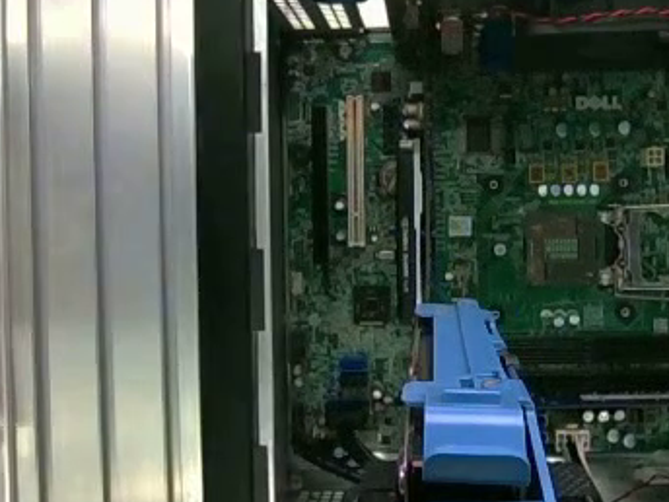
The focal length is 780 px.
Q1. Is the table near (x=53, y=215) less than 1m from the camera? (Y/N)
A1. Y.

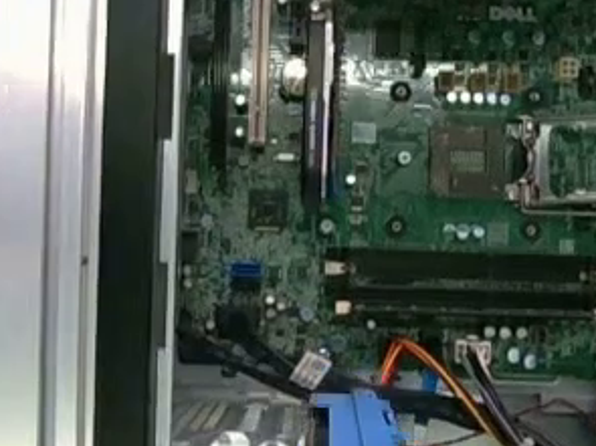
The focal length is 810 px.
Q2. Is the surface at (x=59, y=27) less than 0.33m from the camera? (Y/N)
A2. N.

